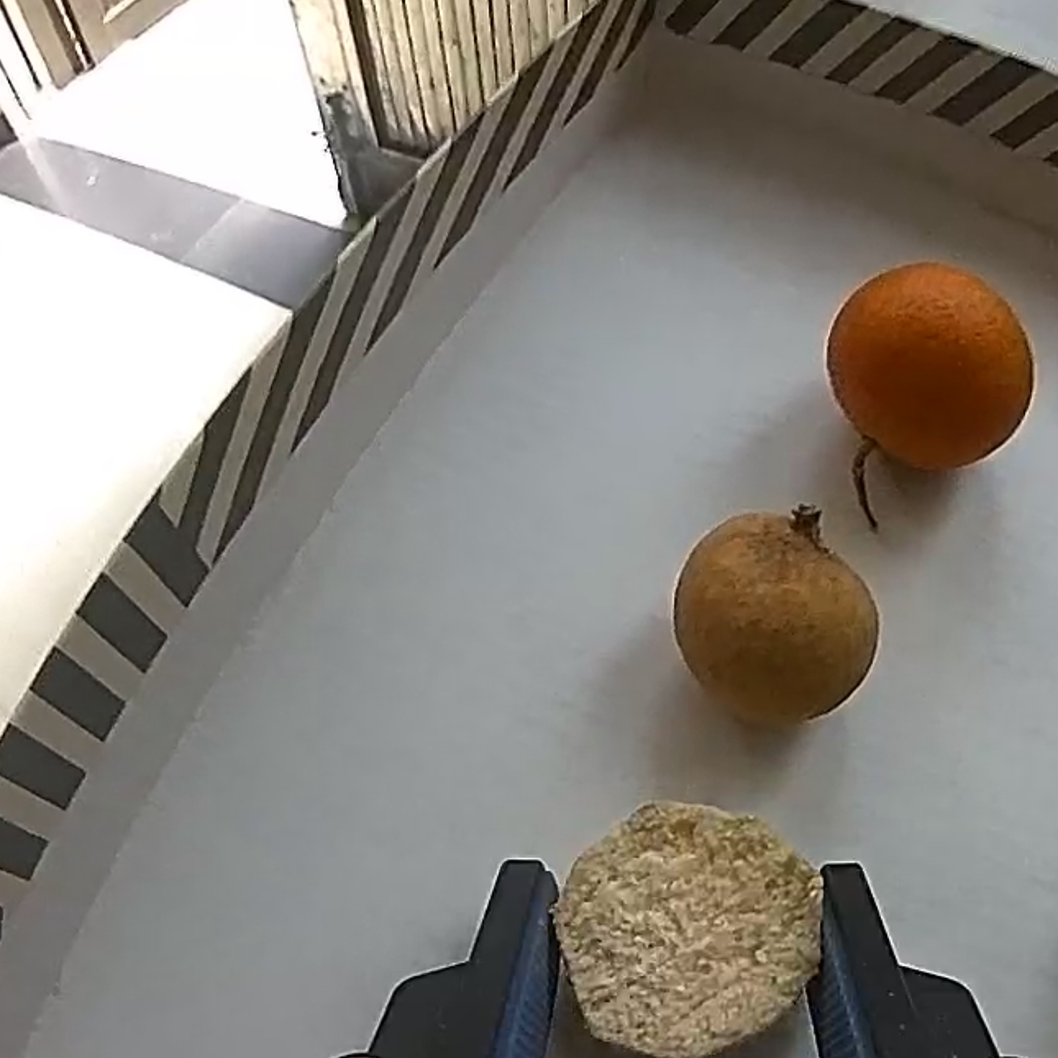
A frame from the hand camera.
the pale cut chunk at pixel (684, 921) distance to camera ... 4 inches.
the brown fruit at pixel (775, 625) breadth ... 1 inch.
